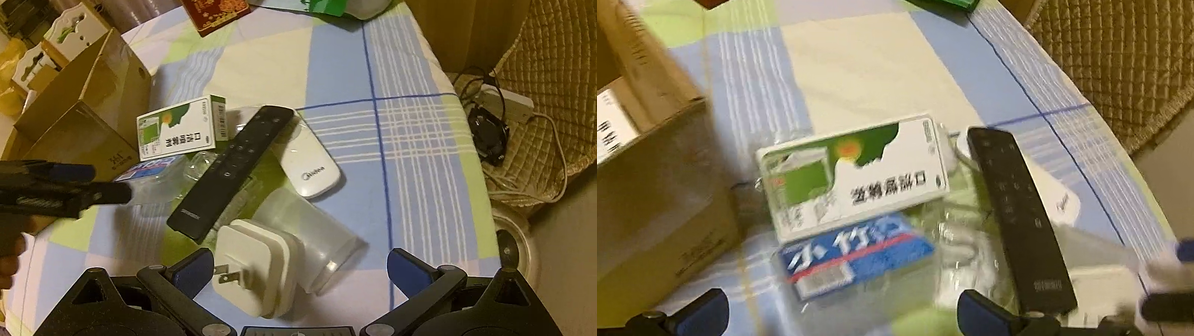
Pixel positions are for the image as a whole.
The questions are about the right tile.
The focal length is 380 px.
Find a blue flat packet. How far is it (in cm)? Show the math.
Pixel: (856, 260)
Edges: (786, 276), (917, 233)
Apparent size = sqrt((917 - 786)**2 + (276 - 233)**2) = 138 px
Actual size ~ 7.5 cm
Distance = focal length * actual size / apparent size = 380 * 7.5 / 138 = 20.7 cm
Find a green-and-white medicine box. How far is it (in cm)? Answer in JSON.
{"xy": [852, 181], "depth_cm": 22.2}
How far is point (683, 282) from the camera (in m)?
0.217
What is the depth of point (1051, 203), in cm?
26.1
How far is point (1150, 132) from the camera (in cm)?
56.5
